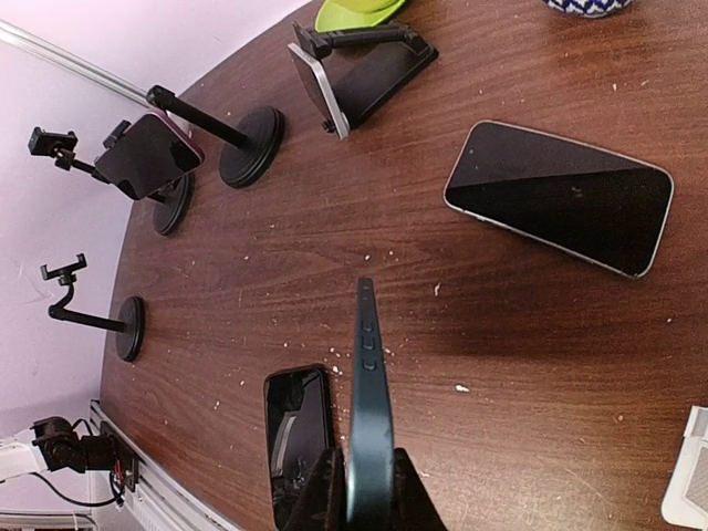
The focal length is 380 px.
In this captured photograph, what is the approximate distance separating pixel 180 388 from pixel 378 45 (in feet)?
1.508

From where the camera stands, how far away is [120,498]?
47.6cm

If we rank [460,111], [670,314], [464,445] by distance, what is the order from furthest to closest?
[460,111], [464,445], [670,314]

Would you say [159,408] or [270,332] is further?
[159,408]

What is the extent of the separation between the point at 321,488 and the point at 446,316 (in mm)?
185

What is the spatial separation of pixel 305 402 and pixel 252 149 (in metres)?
0.286

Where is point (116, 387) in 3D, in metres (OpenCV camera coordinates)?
(-0.442, 0.227, 0.560)

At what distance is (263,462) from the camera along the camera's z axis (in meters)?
0.305

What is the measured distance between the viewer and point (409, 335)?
25.6 centimetres

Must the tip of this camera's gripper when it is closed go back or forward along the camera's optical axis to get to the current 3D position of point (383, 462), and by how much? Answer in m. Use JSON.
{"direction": "back", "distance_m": 0.023}

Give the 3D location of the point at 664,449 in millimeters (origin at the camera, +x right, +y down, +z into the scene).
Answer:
(166, 102, 139)

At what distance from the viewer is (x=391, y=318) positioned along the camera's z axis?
0.269 meters

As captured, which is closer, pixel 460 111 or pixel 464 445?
pixel 464 445

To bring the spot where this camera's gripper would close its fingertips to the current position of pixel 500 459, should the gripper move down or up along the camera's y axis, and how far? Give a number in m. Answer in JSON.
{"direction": "down", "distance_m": 0.064}

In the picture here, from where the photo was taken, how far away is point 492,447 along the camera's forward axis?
200mm

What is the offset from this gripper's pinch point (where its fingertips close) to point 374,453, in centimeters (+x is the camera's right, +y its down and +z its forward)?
(0.1, -1.5, -2.2)

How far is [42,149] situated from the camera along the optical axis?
377mm

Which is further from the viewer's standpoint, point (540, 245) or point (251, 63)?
point (251, 63)

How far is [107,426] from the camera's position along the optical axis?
54.4 cm

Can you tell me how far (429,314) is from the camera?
250 mm

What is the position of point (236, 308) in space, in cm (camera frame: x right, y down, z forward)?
(-13.1, 4.8, 38.2)

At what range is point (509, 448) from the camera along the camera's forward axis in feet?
0.636

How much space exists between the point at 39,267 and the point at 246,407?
626 millimetres

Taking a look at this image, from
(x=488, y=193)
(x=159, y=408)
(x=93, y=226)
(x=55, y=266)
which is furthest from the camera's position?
(x=93, y=226)

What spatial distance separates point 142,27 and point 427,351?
773 millimetres

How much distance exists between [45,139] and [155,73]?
0.417m

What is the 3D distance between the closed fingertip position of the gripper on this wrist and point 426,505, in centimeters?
3.1
